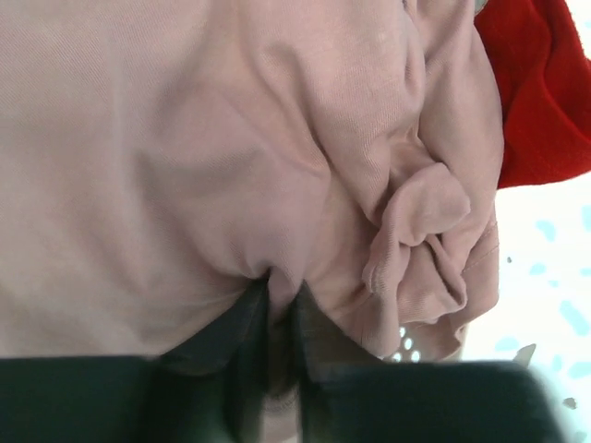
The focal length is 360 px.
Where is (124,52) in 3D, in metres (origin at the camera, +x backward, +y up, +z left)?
(-0.107, 0.052, 0.053)

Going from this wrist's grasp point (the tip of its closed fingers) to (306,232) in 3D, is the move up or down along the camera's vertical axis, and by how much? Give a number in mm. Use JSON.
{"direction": "up", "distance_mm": 22}

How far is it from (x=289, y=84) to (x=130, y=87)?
1.96 inches

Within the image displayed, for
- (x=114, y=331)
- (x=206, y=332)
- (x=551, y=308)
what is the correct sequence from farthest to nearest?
(x=551, y=308), (x=114, y=331), (x=206, y=332)

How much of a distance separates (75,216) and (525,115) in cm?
15.9

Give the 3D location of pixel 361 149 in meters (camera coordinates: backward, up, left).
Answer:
(-0.122, 0.026, -0.020)

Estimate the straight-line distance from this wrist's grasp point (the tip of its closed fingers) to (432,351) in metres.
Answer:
0.090

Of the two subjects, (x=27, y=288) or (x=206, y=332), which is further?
(x=27, y=288)

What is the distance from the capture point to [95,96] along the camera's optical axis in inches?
4.33

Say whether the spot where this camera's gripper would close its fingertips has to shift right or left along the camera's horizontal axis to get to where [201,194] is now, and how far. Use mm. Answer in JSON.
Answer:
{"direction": "left", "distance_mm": 26}

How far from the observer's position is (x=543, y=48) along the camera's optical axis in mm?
122

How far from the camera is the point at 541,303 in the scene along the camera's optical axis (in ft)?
0.823

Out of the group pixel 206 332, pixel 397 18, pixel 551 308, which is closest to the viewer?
pixel 206 332

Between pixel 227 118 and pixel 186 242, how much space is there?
0.148 ft

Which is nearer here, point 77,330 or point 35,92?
point 35,92

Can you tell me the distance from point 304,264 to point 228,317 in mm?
41

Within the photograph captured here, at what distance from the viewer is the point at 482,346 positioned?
0.258 m

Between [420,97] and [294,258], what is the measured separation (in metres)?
0.070

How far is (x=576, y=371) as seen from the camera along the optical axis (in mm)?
257

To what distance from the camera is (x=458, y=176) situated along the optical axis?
0.451 ft

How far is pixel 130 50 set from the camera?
0.353 ft

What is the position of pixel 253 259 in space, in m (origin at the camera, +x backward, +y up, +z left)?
(-0.126, -0.012, 0.017)

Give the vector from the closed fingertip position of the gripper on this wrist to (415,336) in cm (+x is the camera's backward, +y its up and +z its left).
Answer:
(-3.9, -3.4, -6.8)

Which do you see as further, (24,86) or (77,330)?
(77,330)

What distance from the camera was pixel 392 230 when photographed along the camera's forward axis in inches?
5.09

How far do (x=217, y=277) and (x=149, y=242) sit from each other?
0.088 feet

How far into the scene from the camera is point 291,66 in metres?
0.115
